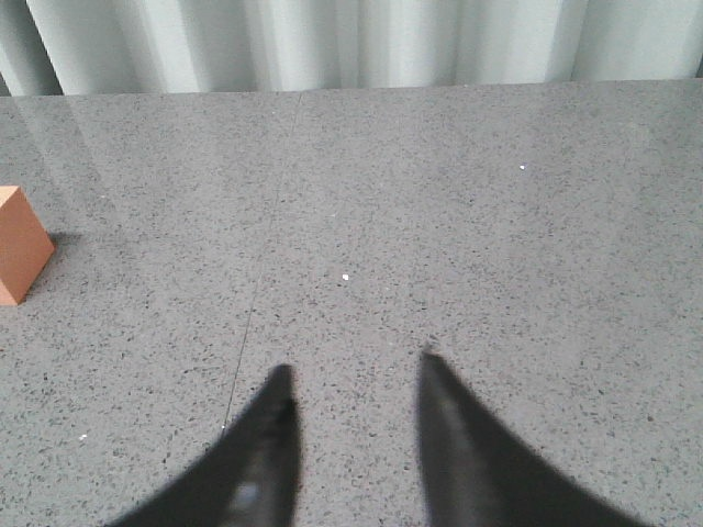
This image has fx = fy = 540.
Query: What distance separates the spot at (29, 105) from the camera?
Result: ~61.5 centimetres
Query: Between the spot at (240, 381) and the spot at (37, 362), how far is it?
Result: ~13.2 centimetres
Query: Could you estimate how far the spot at (202, 290) is from the camera?
Result: ~38.7 centimetres
